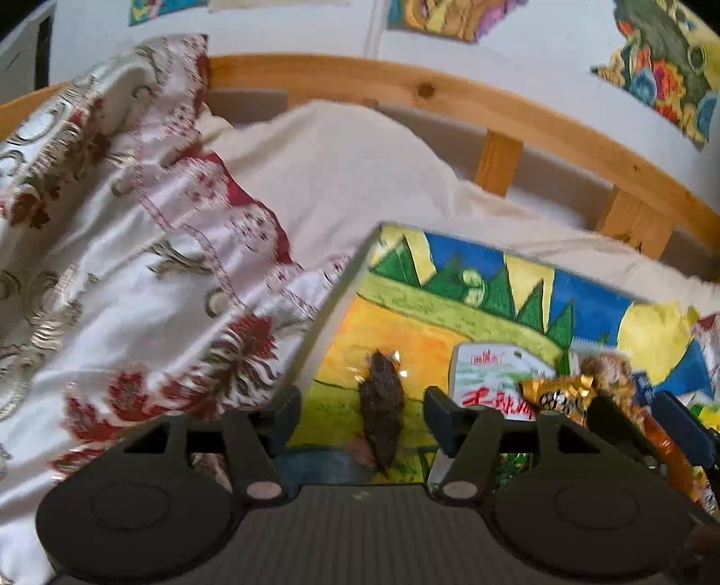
Suppose you stand behind the camera facing the same way. Which shoulder, left or right, is the gold wrapper farther from? Return JSON.
Answer: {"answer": "left"}
If the dark brown snack and the gold wrapper swapped places, which one would move rightward in the picture, the dark brown snack or the gold wrapper? Return JSON.
Answer: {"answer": "the dark brown snack"}
